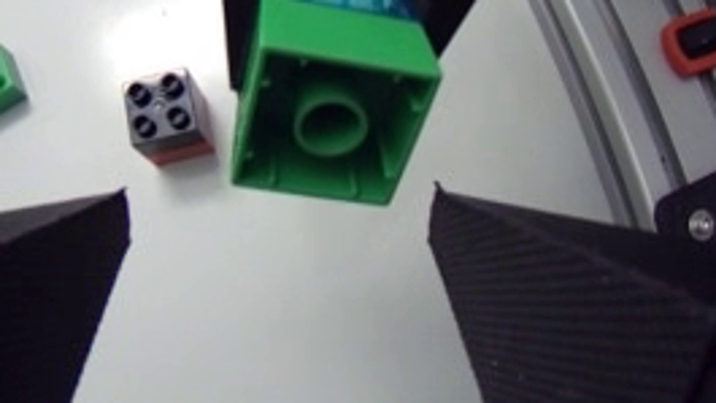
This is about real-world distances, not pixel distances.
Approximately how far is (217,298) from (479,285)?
0.208 m

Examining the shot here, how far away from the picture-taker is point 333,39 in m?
0.100

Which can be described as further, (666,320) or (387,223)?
(387,223)

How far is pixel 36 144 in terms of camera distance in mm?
294

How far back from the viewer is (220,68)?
30.3 cm

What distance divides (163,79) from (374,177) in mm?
171

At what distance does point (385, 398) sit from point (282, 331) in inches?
2.26

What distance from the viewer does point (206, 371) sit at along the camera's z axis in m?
0.277

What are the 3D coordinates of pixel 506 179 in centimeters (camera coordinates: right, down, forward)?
(7.3, -0.8, 29.6)

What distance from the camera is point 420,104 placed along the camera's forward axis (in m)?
0.104

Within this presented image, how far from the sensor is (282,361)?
279 millimetres

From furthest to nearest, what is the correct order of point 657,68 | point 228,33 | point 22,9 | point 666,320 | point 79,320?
1. point 22,9
2. point 657,68
3. point 228,33
4. point 79,320
5. point 666,320

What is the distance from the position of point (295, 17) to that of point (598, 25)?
0.705ft

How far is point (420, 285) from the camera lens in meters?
0.287

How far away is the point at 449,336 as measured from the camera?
0.927 feet

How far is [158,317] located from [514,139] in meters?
0.193

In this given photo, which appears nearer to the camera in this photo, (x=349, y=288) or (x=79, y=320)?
(x=79, y=320)

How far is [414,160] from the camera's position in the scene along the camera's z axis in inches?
11.67

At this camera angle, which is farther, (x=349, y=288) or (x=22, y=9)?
(x=22, y=9)

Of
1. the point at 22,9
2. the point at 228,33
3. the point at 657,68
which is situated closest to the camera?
the point at 228,33

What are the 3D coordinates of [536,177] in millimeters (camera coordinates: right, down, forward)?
(88, -9, 296)

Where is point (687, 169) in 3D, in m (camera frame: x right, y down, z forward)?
(0.153, -0.006, 0.257)

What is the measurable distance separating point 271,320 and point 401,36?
0.201 meters
